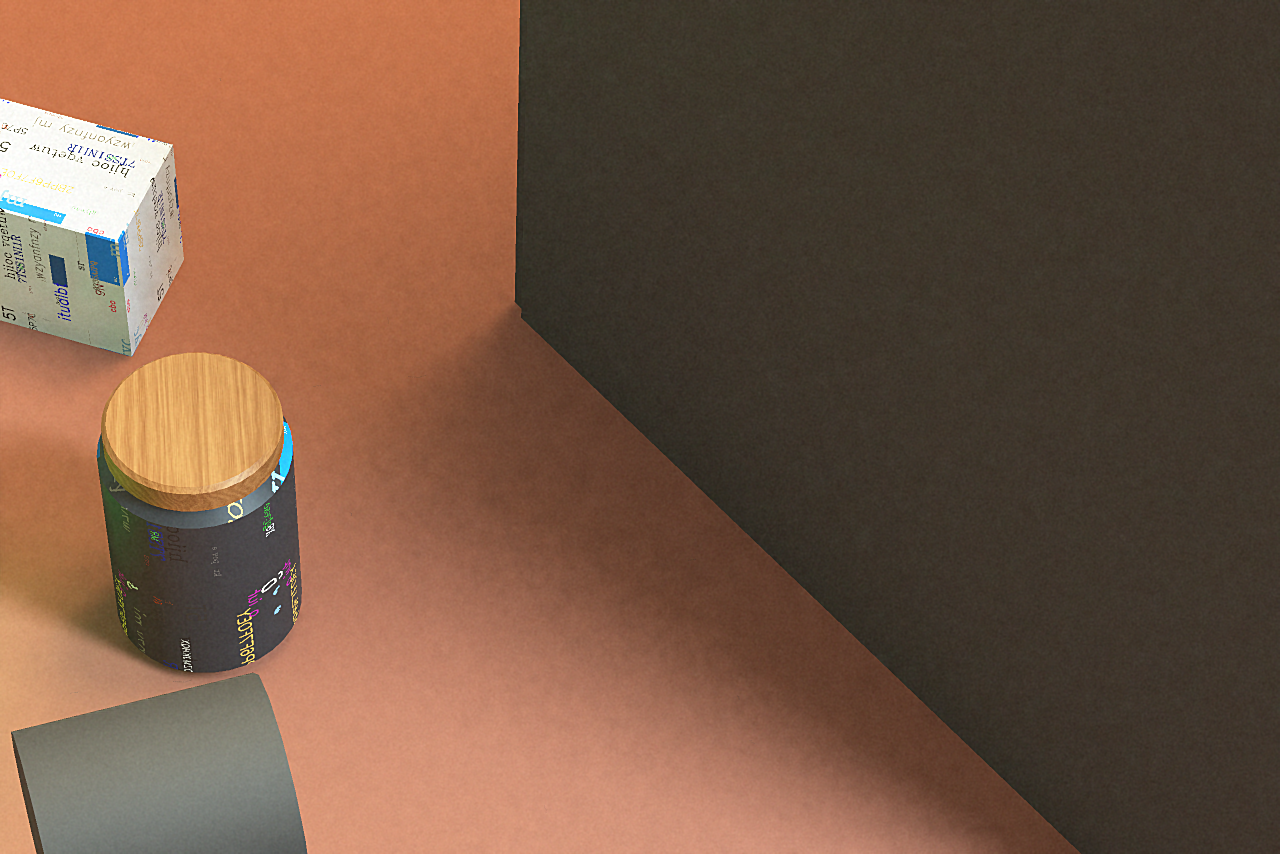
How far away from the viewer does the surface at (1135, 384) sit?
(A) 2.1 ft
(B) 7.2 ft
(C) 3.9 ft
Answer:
C
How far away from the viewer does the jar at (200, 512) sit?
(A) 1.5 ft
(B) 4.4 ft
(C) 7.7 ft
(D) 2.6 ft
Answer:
B
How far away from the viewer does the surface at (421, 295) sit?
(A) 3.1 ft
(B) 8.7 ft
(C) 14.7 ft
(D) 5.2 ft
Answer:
D
